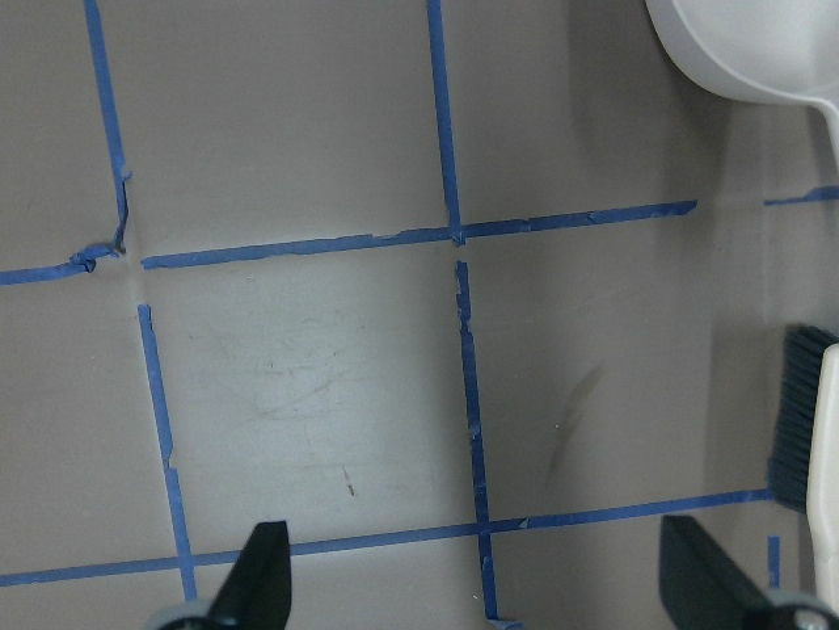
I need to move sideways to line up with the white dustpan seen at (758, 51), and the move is 23.1 cm right.
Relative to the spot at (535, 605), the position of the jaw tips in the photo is higher.
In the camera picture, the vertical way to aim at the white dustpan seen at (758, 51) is up.
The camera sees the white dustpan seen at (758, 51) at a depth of 44.4 cm.
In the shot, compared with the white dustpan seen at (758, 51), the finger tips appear lower.
